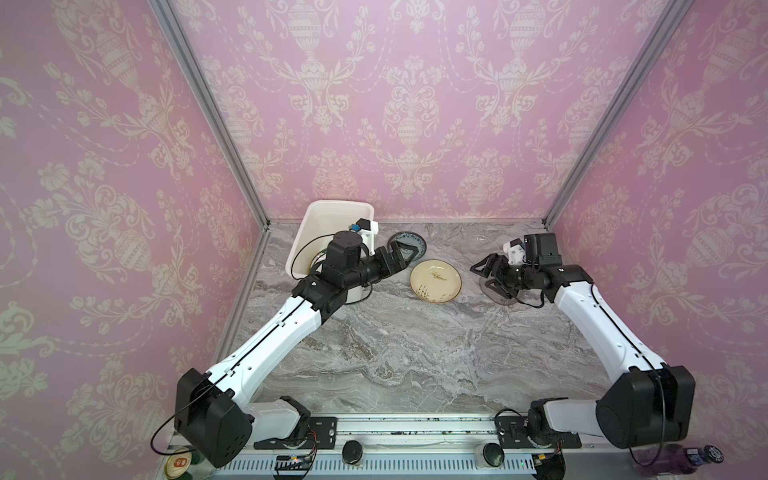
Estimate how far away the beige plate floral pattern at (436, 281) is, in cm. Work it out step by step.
Edge pixels: (410, 281), (461, 281)
Physical span ≈ 17.6 cm
Apparent span = 461 - 410 = 51 px
Focal length ≈ 300 px
Distance from the camera = focal length · physical span / apparent span = 300 · 17.6 / 51 = 103.5 cm
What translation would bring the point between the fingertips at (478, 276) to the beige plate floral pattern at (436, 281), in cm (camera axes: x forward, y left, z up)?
21.5, 8.6, -3.7
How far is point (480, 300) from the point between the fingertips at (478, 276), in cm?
20.5
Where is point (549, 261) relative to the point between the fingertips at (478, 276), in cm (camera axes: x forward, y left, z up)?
-19.2, -9.6, 4.8
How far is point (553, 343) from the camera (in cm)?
90.8
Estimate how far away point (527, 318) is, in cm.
96.0
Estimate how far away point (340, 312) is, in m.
0.976
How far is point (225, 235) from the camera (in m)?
1.003
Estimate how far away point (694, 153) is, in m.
0.685
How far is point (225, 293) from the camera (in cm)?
100.4
